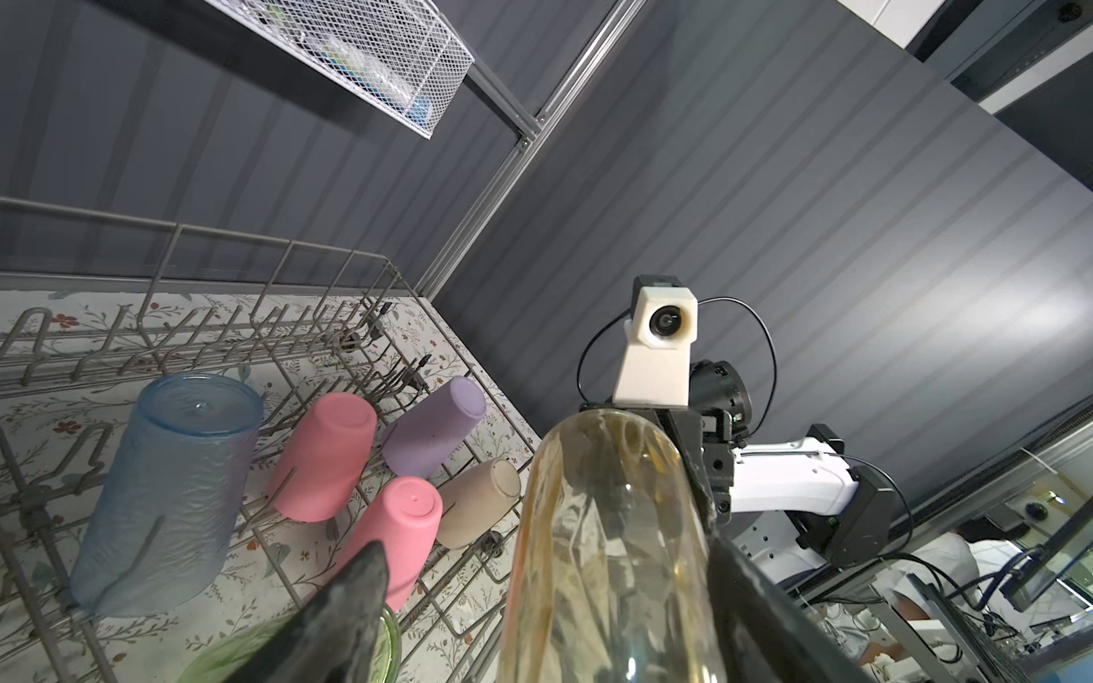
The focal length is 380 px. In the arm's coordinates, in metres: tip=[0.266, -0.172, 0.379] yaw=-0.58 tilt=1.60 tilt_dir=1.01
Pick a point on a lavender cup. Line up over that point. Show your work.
Lavender cup: at (434, 434)
Spot straight below the gripper: below the image
Error right in the image ~ 0.024 m
Error up in the image ~ 0.324 m
Image right, in the arm's axes = (cos(yaw), sin(yaw)) = (cos(-0.58), sin(-0.58)) = (0.836, -0.548)
Image up, in the arm's axes = (-sin(yaw), cos(yaw)) = (0.548, 0.836)
Move = error right * image right + error up * image up = 0.024 * (0.836, -0.548) + 0.324 * (0.548, 0.836) = (0.198, 0.258) m
Target = tip + move = (0.266, -0.172) + (0.198, 0.258) = (0.464, 0.086) m
Distance to move = sqrt(0.198**2 + 0.258**2) = 0.325 m
Lined up already (within 0.02 m)? 0.325 >= 0.02, so no
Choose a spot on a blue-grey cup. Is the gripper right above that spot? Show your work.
Blue-grey cup: at (165, 491)
Spot straight below the gripper: below the image
Error right in the image ~ -0.128 m
Error up in the image ~ 0.121 m
Image right, in the arm's axes = (cos(yaw), sin(yaw)) = (cos(-0.58), sin(-0.58)) = (0.836, -0.548)
Image up, in the arm's axes = (-sin(yaw), cos(yaw)) = (0.548, 0.836)
Move = error right * image right + error up * image up = -0.128 * (0.836, -0.548) + 0.121 * (0.548, 0.836) = (-0.041, 0.171) m
Target = tip + move = (0.266, -0.172) + (-0.041, 0.171) = (0.225, -0.001) m
Distance to move = sqrt((-0.041)**2 + 0.171**2) = 0.176 m
Lined up (within 0.02 m)? 0.176 >= 0.02, so no
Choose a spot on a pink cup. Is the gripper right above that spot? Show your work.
Pink cup: at (322, 456)
Spot straight below the gripper: below the image
Error right in the image ~ -0.066 m
Error up in the image ~ 0.222 m
Image right, in the arm's axes = (cos(yaw), sin(yaw)) = (cos(-0.58), sin(-0.58)) = (0.836, -0.548)
Image up, in the arm's axes = (-sin(yaw), cos(yaw)) = (0.548, 0.836)
Move = error right * image right + error up * image up = -0.066 * (0.836, -0.548) + 0.222 * (0.548, 0.836) = (0.066, 0.222) m
Target = tip + move = (0.266, -0.172) + (0.066, 0.222) = (0.332, 0.050) m
Distance to move = sqrt(0.066**2 + 0.222**2) = 0.232 m
Lined up (within 0.02 m)? 0.232 >= 0.02, so no
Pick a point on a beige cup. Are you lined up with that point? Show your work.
Beige cup: at (479, 502)
Spot straight below the gripper: below the image
Error right in the image ~ 0.103 m
Error up in the image ~ 0.275 m
Image right, in the arm's axes = (cos(yaw), sin(yaw)) = (cos(-0.58), sin(-0.58)) = (0.836, -0.548)
Image up, in the arm's axes = (-sin(yaw), cos(yaw)) = (0.548, 0.836)
Move = error right * image right + error up * image up = 0.103 * (0.836, -0.548) + 0.275 * (0.548, 0.836) = (0.237, 0.173) m
Target = tip + move = (0.266, -0.172) + (0.237, 0.173) = (0.503, 0.001) m
Distance to move = sqrt(0.237**2 + 0.173**2) = 0.293 m
Lined up (within 0.02 m)? 0.293 >= 0.02, so no
